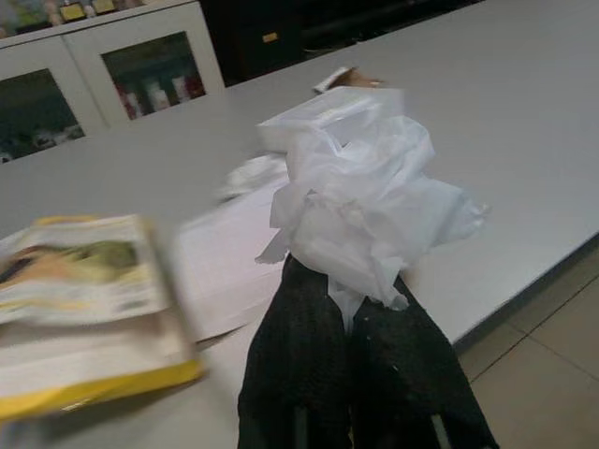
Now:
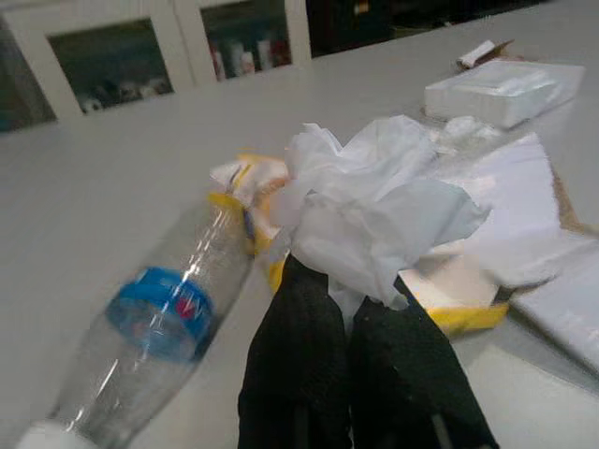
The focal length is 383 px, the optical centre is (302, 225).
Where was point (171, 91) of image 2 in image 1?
[83, 135]
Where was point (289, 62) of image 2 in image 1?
[203, 93]
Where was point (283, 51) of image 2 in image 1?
[198, 86]
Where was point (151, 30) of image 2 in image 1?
[52, 81]
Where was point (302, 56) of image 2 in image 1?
[215, 87]
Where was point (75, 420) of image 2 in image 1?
out of view
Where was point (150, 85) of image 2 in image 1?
[64, 132]
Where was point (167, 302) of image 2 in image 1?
out of view
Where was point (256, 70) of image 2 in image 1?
[172, 105]
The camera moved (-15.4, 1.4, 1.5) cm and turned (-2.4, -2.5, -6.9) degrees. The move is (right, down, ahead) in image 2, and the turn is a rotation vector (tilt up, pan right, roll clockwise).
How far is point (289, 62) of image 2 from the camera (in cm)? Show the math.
In image 1: (203, 93)
Lens distortion: small
Without the rotation = (203, 93) rotated by (2.4, 2.5, 6.9) degrees = (237, 66)
Parallax in x = 237 - 289 = -52 px
Pixels from centre = 237 - 302 = -65 px
Depth = (focal length × move right - pixels from centre × move ahead) / parallax = (383 × (-15.4) - (-65) × 1.5) / (-52) = (-5898.2 - (-97.5)) / (-52) = -5800.7 / (-52) = 111.6 cm
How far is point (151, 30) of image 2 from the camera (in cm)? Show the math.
In image 1: (52, 81)
Lens distortion: small
Without the rotation = (52, 81) rotated by (2.4, 2.5, 6.9) degrees = (91, 38)
Parallax in x = 91 - 151 = -60 px
Pixels from centre = 91 - 302 = -211 px
Depth = (focal length × move right - pixels from centre × move ahead) / parallax = (383 × (-15.4) - (-211) × 1.5) / (-60) = (-5898.2 - (-316.5)) / (-60) = -5581.7 / (-60) = 93.0 cm
